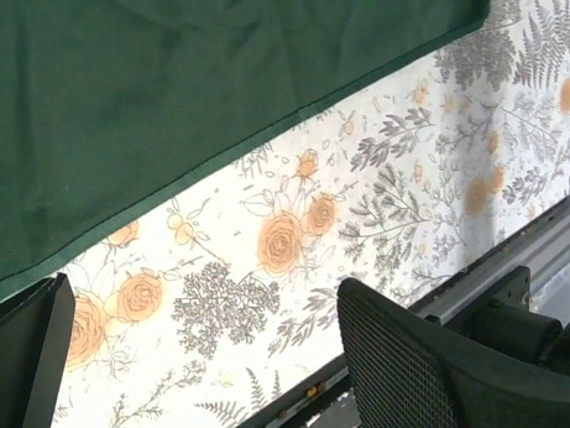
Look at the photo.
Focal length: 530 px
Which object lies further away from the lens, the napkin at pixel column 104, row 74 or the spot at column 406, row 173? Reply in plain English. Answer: Between the napkin at pixel column 104, row 74 and the spot at column 406, row 173, the object deeper in the scene is the spot at column 406, row 173.
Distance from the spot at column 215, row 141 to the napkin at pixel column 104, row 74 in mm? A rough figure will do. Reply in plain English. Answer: The distance of the napkin at pixel column 104, row 74 from the spot at column 215, row 141 is about 75 mm.
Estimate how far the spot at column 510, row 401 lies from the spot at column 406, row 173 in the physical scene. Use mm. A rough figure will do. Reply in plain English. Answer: The distance of the spot at column 406, row 173 from the spot at column 510, row 401 is about 382 mm.
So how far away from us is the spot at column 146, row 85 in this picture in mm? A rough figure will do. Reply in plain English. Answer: The estimated depth of the spot at column 146, row 85 from the camera is 260 mm.
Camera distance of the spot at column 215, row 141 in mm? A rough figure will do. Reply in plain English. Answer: In camera coordinates, the spot at column 215, row 141 has a depth of 295 mm.
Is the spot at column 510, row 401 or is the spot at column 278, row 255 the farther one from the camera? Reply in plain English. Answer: Of the spot at column 510, row 401 and the spot at column 278, row 255, the more distant from the viewpoint is the spot at column 278, row 255.
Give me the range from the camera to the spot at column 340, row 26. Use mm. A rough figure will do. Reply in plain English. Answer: In this image, the depth of the spot at column 340, row 26 is roughly 356 mm.
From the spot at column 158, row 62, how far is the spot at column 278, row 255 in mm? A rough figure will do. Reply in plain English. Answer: The spot at column 158, row 62 and the spot at column 278, row 255 are 147 mm apart.
